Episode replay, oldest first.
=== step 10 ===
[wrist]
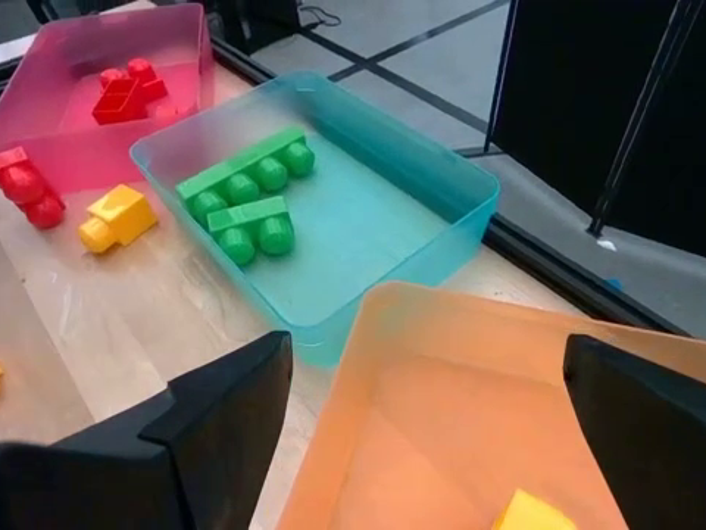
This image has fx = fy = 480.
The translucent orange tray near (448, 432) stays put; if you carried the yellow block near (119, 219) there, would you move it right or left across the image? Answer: right
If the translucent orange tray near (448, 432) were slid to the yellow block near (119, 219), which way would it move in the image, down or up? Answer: up
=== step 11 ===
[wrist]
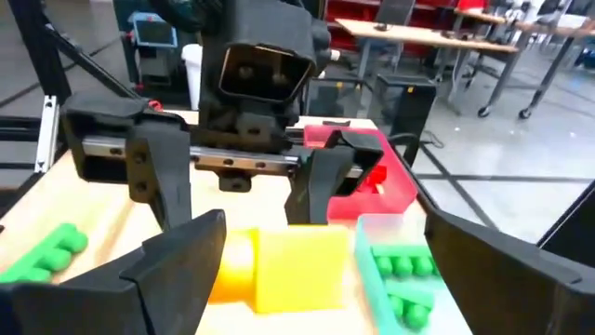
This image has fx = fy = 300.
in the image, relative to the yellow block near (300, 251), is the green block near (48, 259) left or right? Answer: left
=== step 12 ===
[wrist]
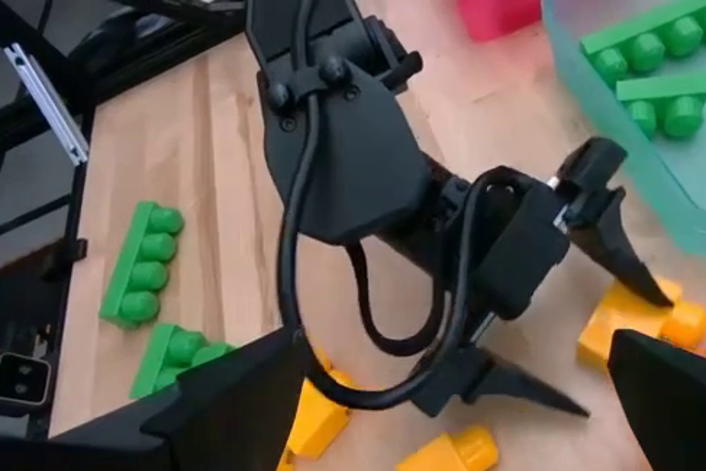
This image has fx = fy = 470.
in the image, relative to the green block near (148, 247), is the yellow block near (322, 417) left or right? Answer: right
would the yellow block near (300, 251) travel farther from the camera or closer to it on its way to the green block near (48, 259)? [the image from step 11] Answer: farther
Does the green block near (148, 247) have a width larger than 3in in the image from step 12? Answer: no
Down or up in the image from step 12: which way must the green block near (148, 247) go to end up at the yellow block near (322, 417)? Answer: down
